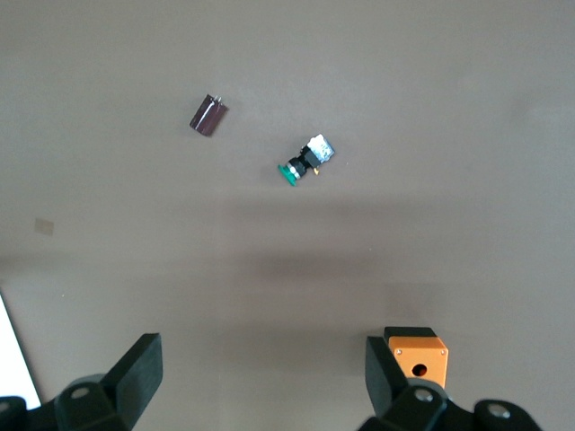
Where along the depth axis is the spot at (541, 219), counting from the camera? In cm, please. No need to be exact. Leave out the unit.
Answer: 52
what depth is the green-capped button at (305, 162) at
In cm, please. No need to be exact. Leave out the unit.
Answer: 49
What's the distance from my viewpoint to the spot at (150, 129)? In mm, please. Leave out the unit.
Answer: 508
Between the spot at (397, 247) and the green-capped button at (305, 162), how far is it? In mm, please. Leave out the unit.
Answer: 193
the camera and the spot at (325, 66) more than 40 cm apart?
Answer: Yes
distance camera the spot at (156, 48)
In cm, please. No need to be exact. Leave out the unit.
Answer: 49
